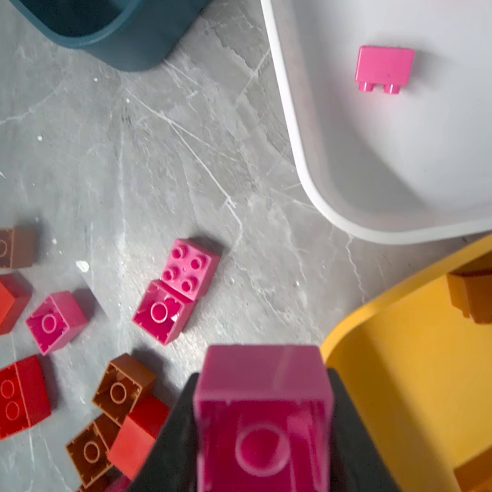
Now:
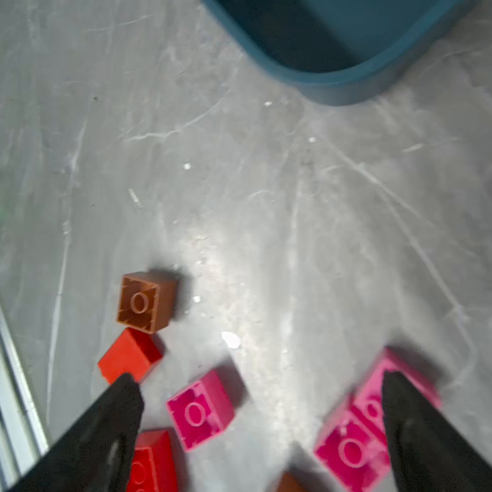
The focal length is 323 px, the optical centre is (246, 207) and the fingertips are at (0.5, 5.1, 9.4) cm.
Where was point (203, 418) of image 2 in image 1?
[55, 324]
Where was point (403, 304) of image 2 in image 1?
[196, 204]
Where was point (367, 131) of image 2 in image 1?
[163, 87]
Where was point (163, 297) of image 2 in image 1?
[21, 239]
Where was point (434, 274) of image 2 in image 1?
[213, 178]
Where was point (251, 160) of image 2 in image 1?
[87, 124]
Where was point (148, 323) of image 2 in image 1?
[7, 262]
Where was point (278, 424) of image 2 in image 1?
[121, 321]
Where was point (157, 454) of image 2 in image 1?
[23, 370]
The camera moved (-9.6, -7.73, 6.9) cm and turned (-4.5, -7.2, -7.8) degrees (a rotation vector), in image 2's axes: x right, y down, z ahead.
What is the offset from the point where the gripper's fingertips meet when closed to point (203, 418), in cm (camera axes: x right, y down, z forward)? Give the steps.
In image 1: (55, 324)
Lens distortion: small
With the camera's turn undone = (55, 324) rotated by (4.5, 7.2, 7.8) degrees = (98, 268)
Disparity in y = 268 - 418 = -150 px
Pixels from centre = 268 - 207 = 61 px
Depth = (focal length · move down - pixels from centre · move ahead) / disparity = (323 · (-7.73) - 61 · 6.9) / (-150) = (-2496.79 - 420.9) / (-150) = -2917.69 / (-150) = 19.5 cm
Right of the camera ≈ -2.6 cm
Down from the camera ≈ 11.9 cm
From the fingertips = (right, down, depth) - fingertips = (-2.6, 11.9, 19.5) - (0.5, 5.1, 9.4) = (-3.1, 6.8, 10.1) cm
Between the fingers? no
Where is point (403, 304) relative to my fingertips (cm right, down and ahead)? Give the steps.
In image 1: (196, 204)
Lens distortion: small
With the camera's turn undone = (196, 204) rotated by (4.5, 7.2, 7.8) degrees = (239, 175)
Disparity in x = 239 - 403 = -164 px
Pixels from centre = 239 - 246 = -7 px
Depth = (focal length · move right - pixels from centre · move ahead) / disparity = (323 · (-9.6) - (-7) · 6.9) / (-164) = (-3100.8 - (-48.3)) / (-164) = -3052.5 / (-164) = 18.6 cm
Right of the camera ≈ 9.0 cm
Down from the camera ≈ 5.2 cm
From the fingertips = (right, down, depth) - fingertips = (9.0, 5.2, 18.6) - (0.5, 5.1, 9.4) = (8.5, 0.1, 9.2) cm
Between the fingers? no
